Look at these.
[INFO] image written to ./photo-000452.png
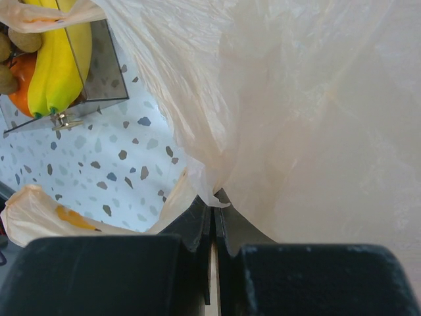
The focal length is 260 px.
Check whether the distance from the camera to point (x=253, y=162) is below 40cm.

Yes

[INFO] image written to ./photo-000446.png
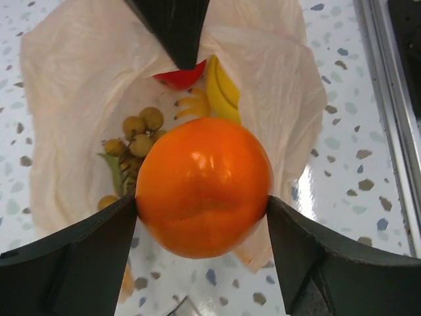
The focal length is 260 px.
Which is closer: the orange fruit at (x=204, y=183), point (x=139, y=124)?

The orange fruit at (x=204, y=183)

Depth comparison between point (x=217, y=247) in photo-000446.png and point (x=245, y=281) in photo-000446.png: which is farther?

Point (x=245, y=281) in photo-000446.png

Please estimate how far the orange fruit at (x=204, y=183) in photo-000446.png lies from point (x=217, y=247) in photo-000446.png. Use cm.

3.6cm

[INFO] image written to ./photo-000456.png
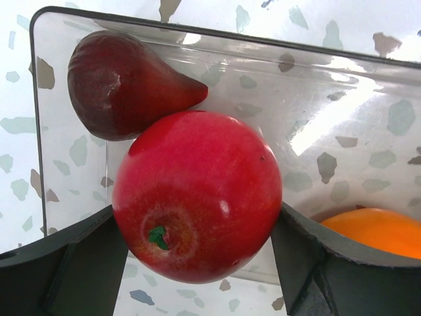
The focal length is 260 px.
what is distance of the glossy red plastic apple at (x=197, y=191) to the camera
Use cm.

9.0cm

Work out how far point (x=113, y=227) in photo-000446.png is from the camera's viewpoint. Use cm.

11.2cm

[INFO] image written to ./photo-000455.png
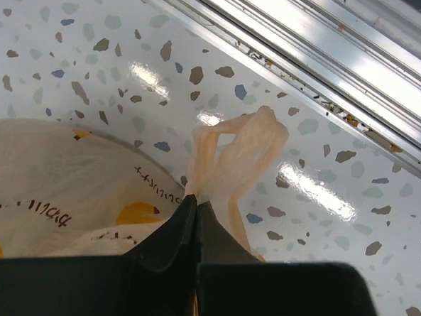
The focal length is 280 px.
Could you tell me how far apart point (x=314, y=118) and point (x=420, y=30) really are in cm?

11.7cm

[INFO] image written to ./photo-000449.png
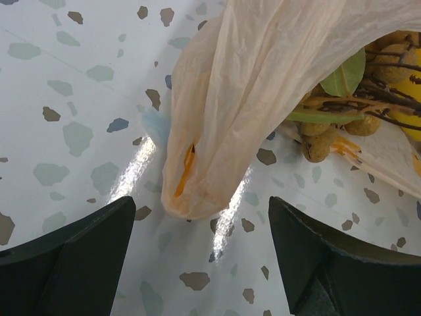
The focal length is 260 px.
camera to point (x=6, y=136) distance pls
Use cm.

15.8cm

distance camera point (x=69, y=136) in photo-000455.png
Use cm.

27.6cm

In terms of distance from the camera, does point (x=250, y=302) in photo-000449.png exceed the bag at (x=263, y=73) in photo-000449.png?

Yes

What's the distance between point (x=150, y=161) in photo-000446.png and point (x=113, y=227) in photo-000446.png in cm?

3.7cm

